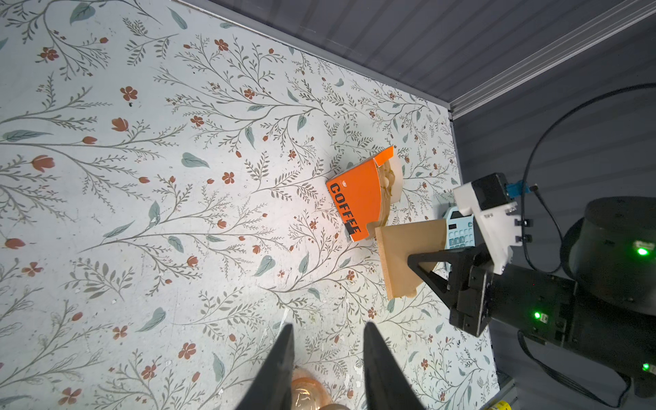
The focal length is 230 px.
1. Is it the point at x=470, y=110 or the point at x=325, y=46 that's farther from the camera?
point at x=470, y=110
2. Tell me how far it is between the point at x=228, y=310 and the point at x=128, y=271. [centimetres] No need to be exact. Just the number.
11
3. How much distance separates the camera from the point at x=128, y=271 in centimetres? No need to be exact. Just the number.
25
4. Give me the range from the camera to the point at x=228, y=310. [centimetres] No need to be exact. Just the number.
29
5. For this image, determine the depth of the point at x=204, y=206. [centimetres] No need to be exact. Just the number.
30
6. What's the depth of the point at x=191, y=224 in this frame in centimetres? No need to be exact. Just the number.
29
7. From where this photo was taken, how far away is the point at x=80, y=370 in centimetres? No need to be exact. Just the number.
22
